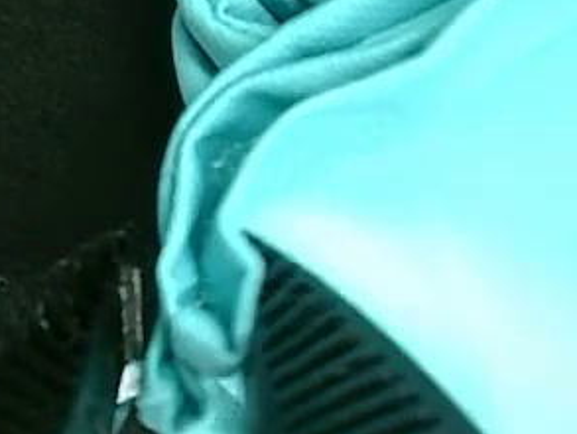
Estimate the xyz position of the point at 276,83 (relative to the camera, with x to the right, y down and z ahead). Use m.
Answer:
(-0.002, -0.018, 0.123)

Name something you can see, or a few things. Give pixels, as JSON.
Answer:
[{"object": "teal shirt", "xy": [514, 103]}]

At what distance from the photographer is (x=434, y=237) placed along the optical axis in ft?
0.489

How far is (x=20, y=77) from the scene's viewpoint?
0.162 metres

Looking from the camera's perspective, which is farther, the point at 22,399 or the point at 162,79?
the point at 162,79

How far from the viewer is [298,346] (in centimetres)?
10.9

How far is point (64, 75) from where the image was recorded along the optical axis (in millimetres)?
162

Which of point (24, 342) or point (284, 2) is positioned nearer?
point (24, 342)

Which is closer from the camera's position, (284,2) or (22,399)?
(22,399)

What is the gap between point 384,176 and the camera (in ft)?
0.462

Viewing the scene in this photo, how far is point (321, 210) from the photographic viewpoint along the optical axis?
0.455 ft

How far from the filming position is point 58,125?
0.550 ft

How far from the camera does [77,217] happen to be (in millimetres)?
179

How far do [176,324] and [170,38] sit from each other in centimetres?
5.9

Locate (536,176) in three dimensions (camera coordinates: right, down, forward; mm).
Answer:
(39, -7, 146)

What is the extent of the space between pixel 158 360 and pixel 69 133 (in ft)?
0.190

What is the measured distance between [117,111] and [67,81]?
0.43 inches

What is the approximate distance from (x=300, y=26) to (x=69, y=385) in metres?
0.056
